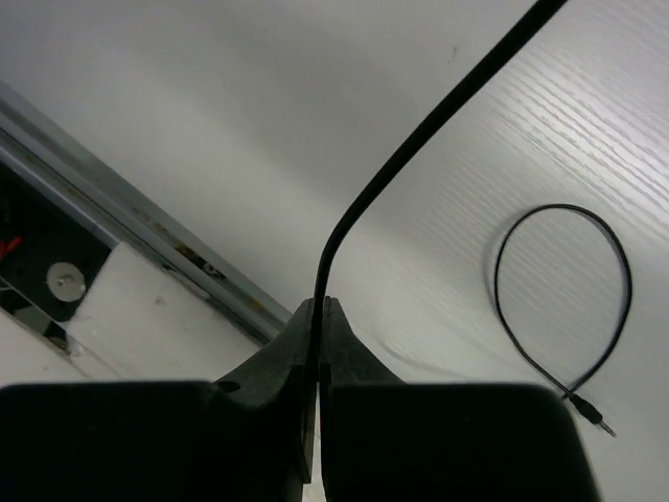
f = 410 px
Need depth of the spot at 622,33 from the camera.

21.7 centimeters

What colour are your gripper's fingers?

Black

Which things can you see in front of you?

A looped cable with a plug, a pale surface, a metal rail, a black cord

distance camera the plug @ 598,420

24.9 centimeters

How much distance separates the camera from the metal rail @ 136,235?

29.4 centimeters

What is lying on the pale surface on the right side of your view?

A thin looped cable

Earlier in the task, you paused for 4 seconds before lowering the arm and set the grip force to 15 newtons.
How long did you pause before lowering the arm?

You paused for 4 seconds.

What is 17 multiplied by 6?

102

